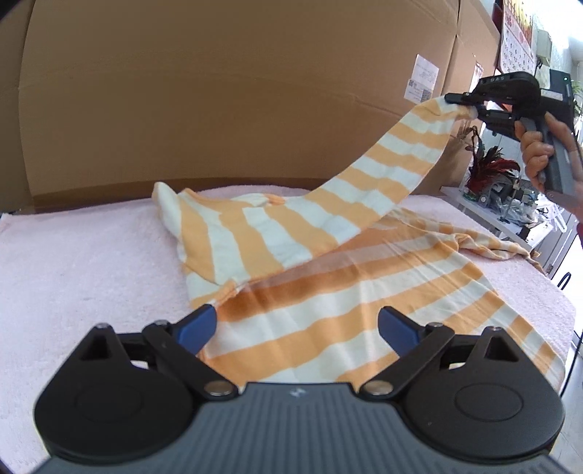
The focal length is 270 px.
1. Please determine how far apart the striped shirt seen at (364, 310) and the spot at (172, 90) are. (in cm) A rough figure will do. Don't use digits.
Thirty centimetres.
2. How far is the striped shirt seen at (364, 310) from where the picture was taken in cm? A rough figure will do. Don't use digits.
Twenty-one centimetres.
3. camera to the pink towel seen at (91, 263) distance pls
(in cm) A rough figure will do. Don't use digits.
Twenty centimetres.
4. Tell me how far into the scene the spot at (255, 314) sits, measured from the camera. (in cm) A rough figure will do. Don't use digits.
Nineteen centimetres.
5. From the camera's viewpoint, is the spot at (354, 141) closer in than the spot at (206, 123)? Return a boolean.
False
